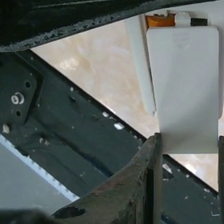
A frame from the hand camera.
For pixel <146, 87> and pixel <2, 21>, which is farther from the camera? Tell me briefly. That's pixel <146, 87>.
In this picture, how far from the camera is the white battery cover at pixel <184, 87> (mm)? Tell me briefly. Depth: 123 millimetres.
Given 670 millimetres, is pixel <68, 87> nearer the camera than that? yes
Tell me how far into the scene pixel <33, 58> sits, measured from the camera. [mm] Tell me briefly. Around 393 millimetres.
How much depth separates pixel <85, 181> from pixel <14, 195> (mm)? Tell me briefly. Close to 80 millimetres.
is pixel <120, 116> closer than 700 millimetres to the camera yes
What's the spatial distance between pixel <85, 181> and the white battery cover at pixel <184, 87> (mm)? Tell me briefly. About 299 millimetres, straight-line.
